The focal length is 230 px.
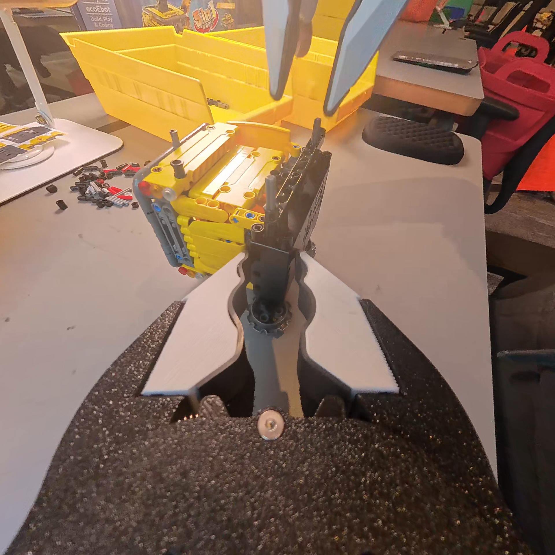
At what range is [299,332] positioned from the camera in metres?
0.201

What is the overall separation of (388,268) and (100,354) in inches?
10.89

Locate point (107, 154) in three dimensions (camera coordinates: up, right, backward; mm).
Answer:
(183, -253, -347)

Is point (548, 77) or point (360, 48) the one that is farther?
point (548, 77)

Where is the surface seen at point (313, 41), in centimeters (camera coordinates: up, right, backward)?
(52.9, 8.0, -52.3)

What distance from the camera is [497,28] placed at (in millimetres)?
2500

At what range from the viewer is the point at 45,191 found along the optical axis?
284mm

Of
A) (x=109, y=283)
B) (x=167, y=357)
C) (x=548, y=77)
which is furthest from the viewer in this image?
(x=548, y=77)

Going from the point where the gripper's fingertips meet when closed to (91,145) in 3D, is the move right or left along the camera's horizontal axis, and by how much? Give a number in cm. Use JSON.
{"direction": "left", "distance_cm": 28.2}

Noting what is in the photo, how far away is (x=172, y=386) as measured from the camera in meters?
0.064

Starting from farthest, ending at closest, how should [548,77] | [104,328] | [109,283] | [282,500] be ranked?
[548,77] → [109,283] → [104,328] → [282,500]

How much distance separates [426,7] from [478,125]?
2822mm

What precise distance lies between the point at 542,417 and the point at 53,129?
63.0 cm

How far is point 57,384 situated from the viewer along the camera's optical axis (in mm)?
162

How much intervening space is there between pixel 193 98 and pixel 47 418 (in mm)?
349

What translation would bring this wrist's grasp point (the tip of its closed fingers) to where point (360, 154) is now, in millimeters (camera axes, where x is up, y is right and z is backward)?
(206, 150, -265)

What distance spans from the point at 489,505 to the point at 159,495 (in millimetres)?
62

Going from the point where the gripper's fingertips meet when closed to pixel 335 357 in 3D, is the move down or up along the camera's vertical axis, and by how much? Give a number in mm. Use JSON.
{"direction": "down", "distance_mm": 39}

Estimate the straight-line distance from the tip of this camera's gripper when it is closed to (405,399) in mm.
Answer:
108

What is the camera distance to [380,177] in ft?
1.222

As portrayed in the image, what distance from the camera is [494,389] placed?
18.9cm

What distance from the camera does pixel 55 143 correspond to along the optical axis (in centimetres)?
34.6

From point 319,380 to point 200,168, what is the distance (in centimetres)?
13.9

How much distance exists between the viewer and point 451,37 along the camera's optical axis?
106.8cm

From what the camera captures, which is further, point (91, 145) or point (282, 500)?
point (91, 145)

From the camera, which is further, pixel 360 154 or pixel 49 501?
pixel 360 154

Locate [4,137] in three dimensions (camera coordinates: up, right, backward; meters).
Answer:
(0.199, -0.388, -0.330)
